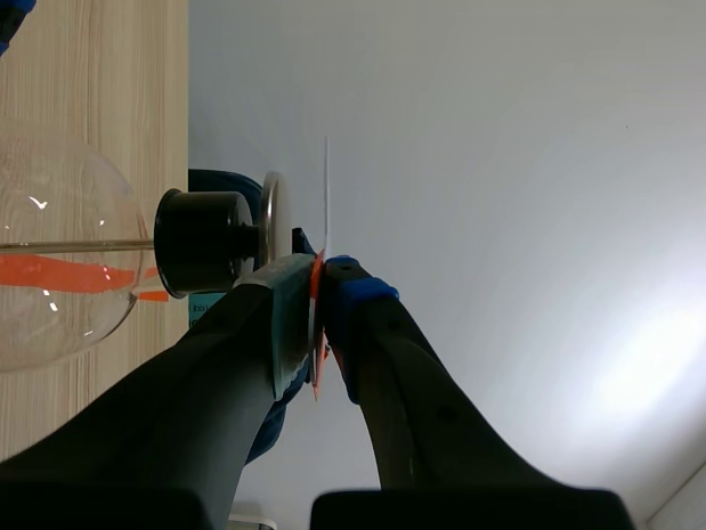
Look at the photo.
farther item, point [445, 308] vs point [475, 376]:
Point [475, 376].
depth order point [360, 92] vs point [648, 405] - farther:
Point [648, 405].
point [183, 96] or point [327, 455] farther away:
Point [327, 455].
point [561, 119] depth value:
87.4 centimeters.
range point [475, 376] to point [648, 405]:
67.4 centimeters.
